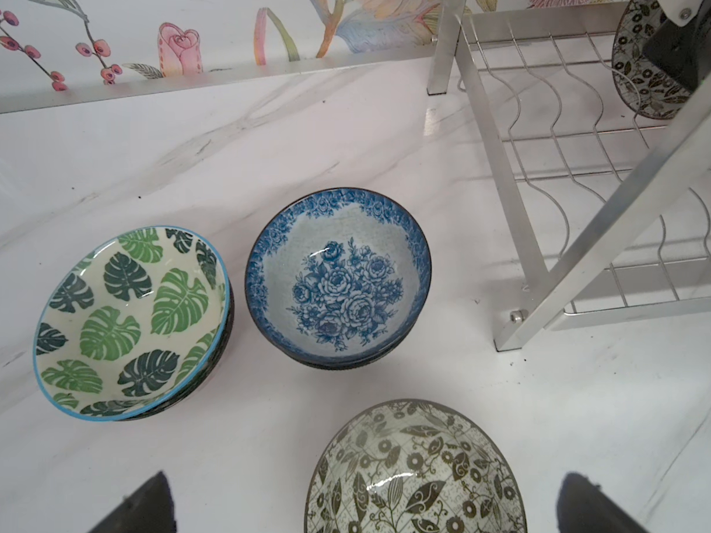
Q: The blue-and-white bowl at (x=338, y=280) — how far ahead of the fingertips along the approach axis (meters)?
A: Approximately 0.197 meters.
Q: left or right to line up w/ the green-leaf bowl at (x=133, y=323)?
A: Left.
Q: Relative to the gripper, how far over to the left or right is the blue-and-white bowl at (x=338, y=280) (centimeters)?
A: Left by 2.2 centimeters.
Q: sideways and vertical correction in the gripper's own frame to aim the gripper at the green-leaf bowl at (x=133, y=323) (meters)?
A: Left by 0.168 meters, down by 0.069 meters.
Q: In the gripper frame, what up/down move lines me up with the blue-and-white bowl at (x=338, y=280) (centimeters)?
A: Down by 4.7 centimeters.
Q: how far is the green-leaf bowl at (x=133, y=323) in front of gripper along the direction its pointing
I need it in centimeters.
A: Approximately 17.6 centimeters.
